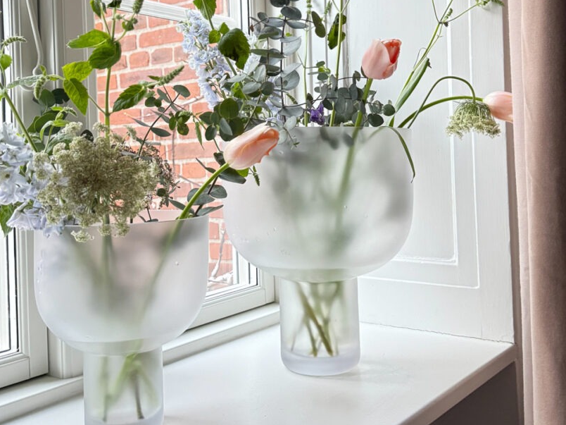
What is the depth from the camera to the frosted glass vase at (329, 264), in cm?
95.7
